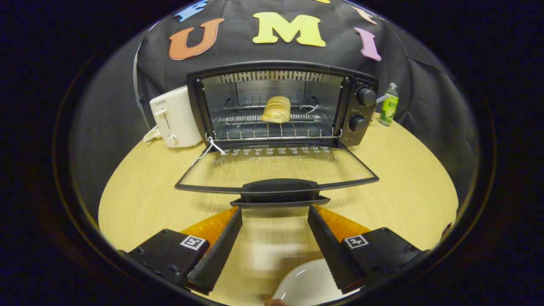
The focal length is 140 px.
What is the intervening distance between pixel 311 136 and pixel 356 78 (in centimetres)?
14.8

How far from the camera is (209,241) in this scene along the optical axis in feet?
0.232

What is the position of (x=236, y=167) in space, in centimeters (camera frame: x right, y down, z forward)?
(-7.0, 2.5, 23.6)

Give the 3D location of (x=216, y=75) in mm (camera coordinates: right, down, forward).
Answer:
(-87, -132, 151)

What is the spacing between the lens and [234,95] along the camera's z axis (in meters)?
0.346

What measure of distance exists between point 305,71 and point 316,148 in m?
0.185

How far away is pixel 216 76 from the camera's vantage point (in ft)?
0.505

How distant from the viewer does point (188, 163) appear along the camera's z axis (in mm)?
237

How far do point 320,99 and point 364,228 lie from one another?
1.040 ft

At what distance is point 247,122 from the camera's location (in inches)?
11.05

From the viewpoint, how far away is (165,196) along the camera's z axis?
164 millimetres

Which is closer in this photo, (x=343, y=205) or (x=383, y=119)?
(x=343, y=205)

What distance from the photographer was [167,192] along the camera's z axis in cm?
17.0

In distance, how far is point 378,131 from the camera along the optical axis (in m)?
0.356

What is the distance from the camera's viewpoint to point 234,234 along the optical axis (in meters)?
0.104

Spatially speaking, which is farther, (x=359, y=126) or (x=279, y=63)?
(x=359, y=126)

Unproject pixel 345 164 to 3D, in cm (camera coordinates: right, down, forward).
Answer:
(13.7, 2.0, 24.6)

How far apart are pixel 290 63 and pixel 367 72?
0.680m

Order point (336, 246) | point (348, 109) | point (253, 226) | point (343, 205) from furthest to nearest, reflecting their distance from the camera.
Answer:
point (348, 109), point (343, 205), point (253, 226), point (336, 246)

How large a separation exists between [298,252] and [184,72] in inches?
29.62

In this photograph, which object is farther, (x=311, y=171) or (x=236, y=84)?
(x=236, y=84)

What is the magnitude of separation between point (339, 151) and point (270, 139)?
0.510 feet

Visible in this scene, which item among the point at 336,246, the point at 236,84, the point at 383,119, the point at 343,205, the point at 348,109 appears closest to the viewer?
the point at 336,246
